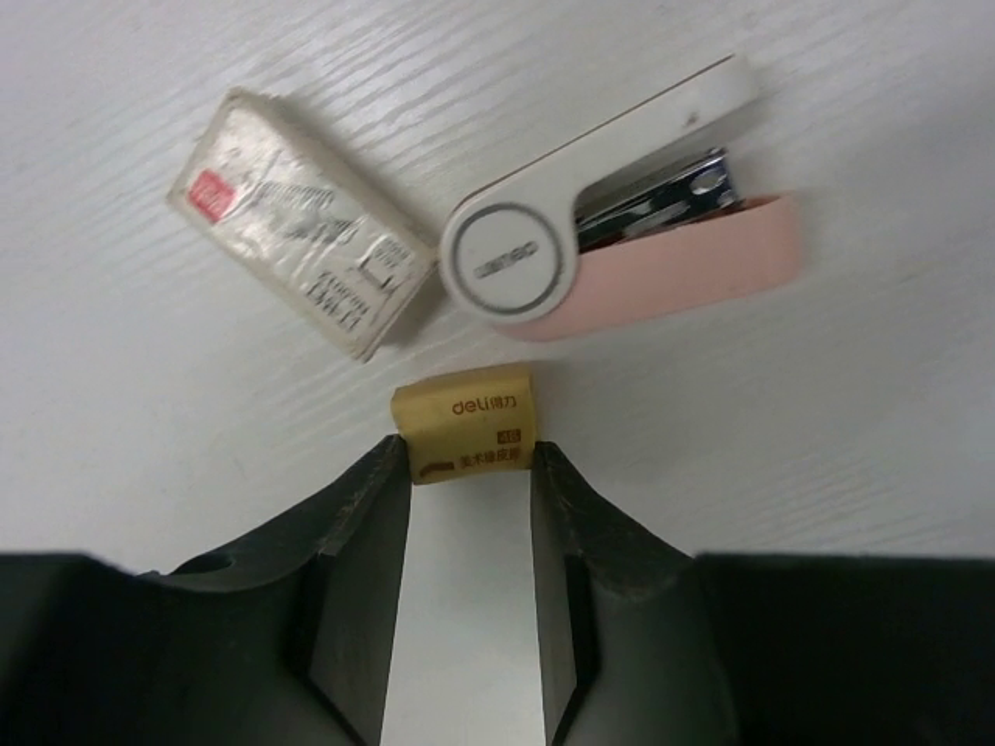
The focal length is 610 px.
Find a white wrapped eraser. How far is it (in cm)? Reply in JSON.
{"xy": [303, 226], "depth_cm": 12.7}
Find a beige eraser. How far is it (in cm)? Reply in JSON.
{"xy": [468, 425], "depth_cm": 14.0}
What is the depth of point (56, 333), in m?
0.161
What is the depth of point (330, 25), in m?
0.126
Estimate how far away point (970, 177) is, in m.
0.119
